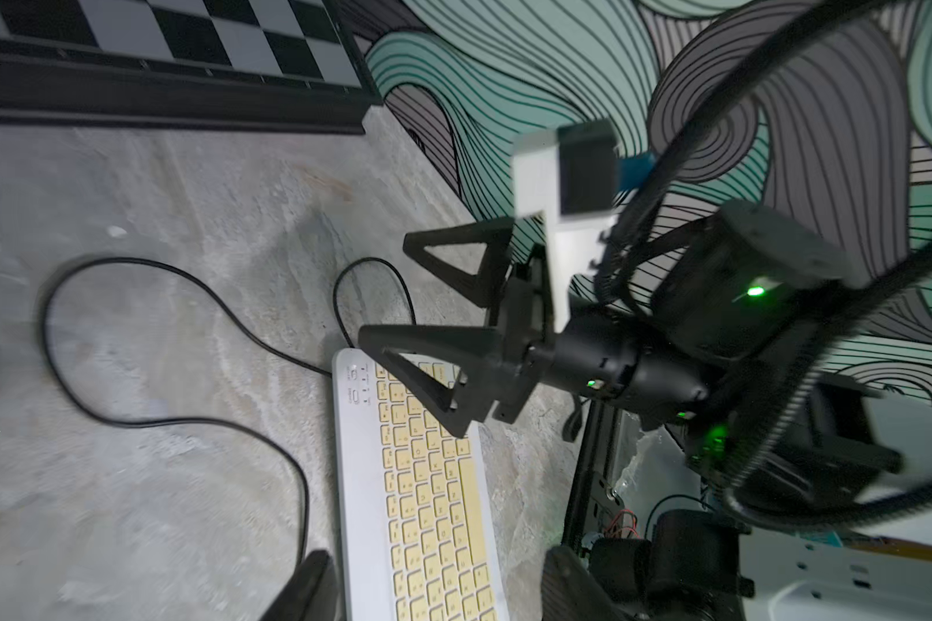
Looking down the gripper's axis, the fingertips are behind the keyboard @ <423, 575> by 13 centimeters.
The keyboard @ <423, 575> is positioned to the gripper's left.
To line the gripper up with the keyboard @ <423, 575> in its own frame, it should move 1 centimeter left and 20 centimeters down.
